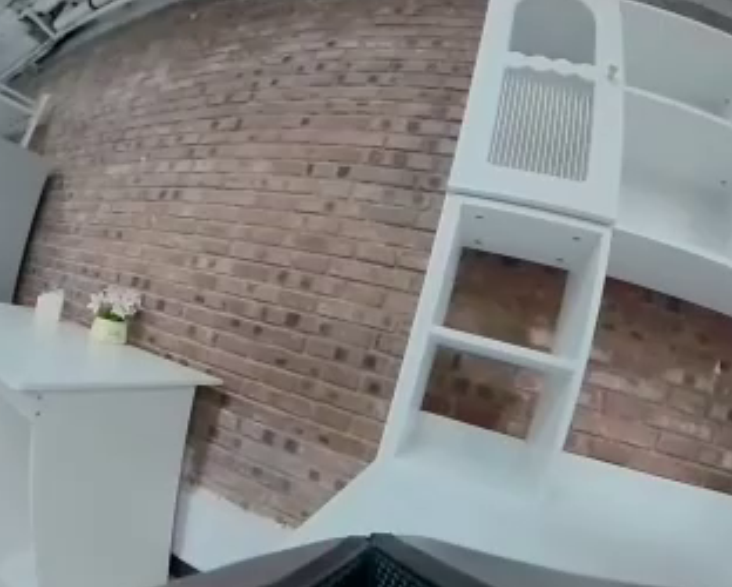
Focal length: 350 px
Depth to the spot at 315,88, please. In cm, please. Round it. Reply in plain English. It's roughly 117 cm from the lens.
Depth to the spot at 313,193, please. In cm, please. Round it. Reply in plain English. It's roughly 108 cm from the lens.
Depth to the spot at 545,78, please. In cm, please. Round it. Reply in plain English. It's roughly 63 cm from the lens.
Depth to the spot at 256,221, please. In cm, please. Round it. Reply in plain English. It's roughly 112 cm from the lens.
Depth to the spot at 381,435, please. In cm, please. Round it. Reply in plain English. It's roughly 88 cm from the lens.
